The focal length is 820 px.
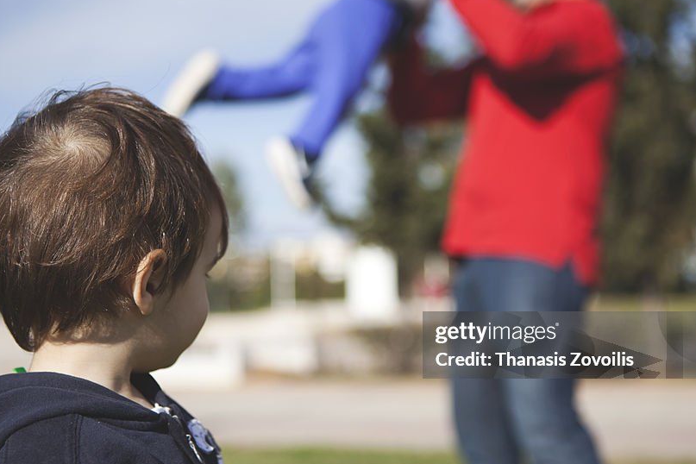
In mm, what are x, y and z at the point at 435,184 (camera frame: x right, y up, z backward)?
(1487, 794, -13907)

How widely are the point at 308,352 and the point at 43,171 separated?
450 inches

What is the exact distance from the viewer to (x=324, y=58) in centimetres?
275

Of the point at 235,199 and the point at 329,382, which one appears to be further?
the point at 235,199

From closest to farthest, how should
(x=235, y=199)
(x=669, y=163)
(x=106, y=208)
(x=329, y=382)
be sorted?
(x=106, y=208) < (x=329, y=382) < (x=669, y=163) < (x=235, y=199)

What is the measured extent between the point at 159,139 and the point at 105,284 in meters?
0.23

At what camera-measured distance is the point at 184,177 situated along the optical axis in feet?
3.93

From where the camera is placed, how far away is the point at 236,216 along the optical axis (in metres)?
47.5

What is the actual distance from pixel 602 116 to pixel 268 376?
931 cm

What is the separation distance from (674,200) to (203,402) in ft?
29.0

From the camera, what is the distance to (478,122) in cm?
279

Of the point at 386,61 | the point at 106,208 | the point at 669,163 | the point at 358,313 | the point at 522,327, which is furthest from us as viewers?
the point at 358,313

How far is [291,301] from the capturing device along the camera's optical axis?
31959 millimetres

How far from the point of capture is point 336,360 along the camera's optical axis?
12371 mm

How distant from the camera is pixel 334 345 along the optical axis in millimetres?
12476

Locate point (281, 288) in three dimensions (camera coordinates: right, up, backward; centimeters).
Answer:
(-262, -223, -3231)

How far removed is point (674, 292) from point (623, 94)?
790 centimetres

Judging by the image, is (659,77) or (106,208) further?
(659,77)

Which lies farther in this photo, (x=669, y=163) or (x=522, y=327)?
(x=669, y=163)

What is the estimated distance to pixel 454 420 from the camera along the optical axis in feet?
8.87

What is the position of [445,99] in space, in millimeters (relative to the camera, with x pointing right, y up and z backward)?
(363, 493, -3072)

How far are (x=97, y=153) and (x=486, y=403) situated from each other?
1756 mm

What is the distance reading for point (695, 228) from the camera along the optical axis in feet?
45.1
